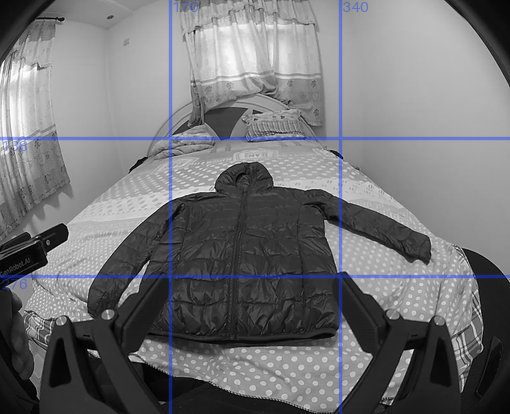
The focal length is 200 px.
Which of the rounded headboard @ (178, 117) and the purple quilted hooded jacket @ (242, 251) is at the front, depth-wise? the purple quilted hooded jacket
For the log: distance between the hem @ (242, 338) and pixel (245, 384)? approximately 8.3 centimeters
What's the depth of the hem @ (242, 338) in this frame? approximately 28.1 centimeters
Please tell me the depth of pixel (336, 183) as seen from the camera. approximately 75.6 centimeters
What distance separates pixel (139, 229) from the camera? approximately 56.4 centimeters
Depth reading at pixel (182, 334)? approximately 30.1 centimeters
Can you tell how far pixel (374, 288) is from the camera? approximately 31.3 centimeters
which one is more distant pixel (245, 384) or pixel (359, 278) pixel (359, 278)
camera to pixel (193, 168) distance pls approximately 112.4 centimeters
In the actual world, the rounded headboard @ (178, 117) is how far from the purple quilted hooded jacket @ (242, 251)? approximately 199.8 centimeters
